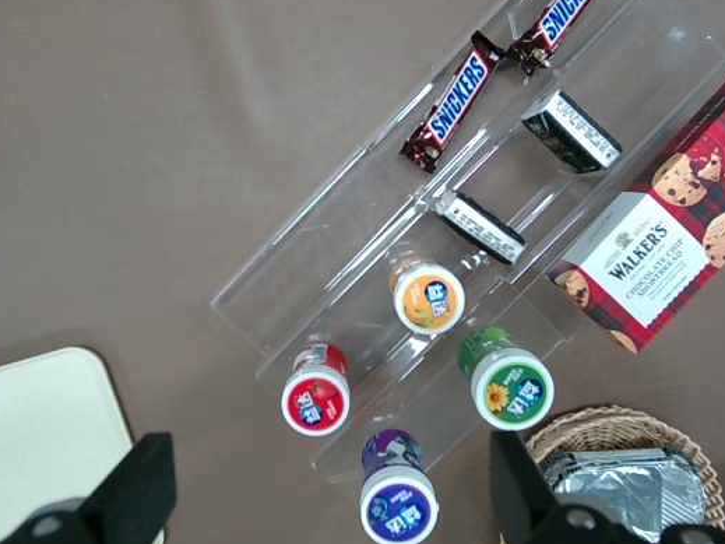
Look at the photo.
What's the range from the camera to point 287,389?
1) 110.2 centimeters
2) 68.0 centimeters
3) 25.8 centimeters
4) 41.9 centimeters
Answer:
4)
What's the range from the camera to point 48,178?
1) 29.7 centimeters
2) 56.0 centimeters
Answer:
2)
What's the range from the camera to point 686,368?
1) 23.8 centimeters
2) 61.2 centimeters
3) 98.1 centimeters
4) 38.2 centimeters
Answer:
2)
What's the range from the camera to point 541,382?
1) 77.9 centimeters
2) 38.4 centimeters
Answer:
2)
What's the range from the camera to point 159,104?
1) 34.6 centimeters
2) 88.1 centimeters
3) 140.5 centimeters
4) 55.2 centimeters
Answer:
4)
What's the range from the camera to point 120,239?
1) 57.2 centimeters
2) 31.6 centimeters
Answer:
1)
